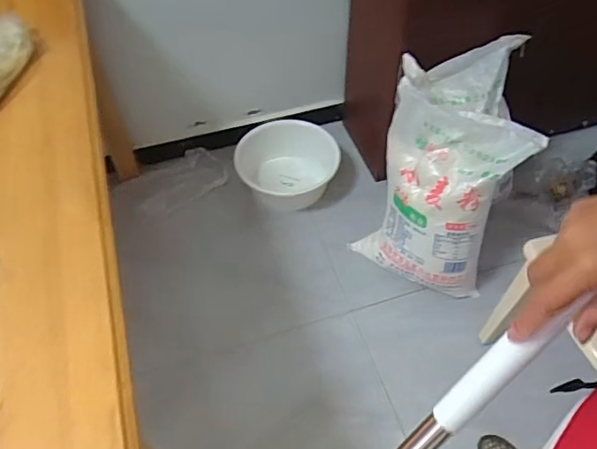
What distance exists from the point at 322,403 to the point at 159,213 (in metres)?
0.833

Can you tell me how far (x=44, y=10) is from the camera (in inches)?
48.03

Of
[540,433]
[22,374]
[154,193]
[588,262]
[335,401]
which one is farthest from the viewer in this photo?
[154,193]

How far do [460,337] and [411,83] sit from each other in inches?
28.34

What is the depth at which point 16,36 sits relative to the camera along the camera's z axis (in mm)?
1073

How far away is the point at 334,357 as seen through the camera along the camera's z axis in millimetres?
1471

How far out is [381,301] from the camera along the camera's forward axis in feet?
5.176

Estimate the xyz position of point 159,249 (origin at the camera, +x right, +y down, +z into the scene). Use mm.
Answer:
(-447, 81, 1648)

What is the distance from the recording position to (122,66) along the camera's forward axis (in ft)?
5.314

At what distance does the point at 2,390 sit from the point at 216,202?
122.0cm

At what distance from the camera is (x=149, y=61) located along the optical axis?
1633 millimetres

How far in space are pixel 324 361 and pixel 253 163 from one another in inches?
28.09

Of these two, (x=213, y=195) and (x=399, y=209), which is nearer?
(x=399, y=209)

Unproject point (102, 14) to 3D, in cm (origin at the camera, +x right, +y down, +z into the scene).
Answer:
(-56.5, -60.3, 147.5)

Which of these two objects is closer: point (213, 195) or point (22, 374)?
point (22, 374)

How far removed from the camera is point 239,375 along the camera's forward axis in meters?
1.411

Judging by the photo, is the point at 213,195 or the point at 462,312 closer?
the point at 462,312

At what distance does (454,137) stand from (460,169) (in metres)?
0.084

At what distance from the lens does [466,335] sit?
1.461m

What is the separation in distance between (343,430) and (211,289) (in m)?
0.574

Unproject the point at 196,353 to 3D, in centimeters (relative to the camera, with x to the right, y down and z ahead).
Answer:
(-28.5, 35.8, 143.1)

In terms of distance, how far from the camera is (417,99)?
1.350 m

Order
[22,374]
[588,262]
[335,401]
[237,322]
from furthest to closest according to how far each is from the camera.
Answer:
[237,322] → [335,401] → [22,374] → [588,262]
